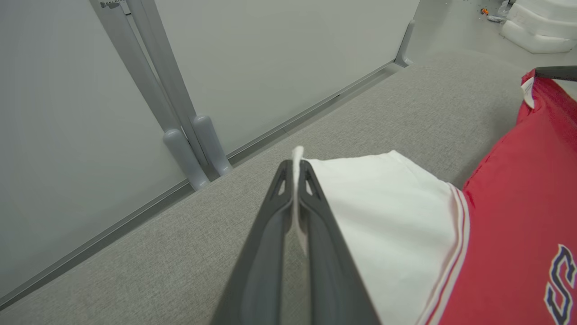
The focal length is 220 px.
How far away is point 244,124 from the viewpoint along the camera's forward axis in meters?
0.582

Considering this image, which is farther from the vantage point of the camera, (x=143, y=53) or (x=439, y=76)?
(x=439, y=76)

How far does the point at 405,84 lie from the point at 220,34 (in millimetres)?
345

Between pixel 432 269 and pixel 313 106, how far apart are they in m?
0.601

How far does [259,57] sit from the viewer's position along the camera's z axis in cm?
48.5

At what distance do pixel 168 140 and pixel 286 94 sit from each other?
0.322 meters

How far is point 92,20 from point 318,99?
1.862ft

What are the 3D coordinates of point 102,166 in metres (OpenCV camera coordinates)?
(-0.355, 0.021, 0.408)

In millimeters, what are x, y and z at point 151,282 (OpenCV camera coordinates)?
(-111, 103, 174)

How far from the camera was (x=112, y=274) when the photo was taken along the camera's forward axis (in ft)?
0.594

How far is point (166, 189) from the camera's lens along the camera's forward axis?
532mm

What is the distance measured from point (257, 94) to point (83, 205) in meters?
0.438

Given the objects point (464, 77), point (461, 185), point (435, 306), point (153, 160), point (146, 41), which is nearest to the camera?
point (435, 306)

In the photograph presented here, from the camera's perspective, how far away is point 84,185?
405 mm

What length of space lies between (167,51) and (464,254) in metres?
0.478

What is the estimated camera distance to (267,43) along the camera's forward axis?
1.559 feet

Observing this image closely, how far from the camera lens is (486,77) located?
400mm

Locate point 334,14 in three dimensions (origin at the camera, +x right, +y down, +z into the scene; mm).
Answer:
(114, -353, 541)

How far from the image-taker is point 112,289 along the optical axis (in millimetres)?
172

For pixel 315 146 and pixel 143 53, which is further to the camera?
pixel 143 53

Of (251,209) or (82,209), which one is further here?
(82,209)

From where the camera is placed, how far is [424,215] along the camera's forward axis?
202 mm

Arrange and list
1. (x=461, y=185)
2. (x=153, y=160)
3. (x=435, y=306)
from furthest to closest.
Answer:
(x=153, y=160) → (x=461, y=185) → (x=435, y=306)
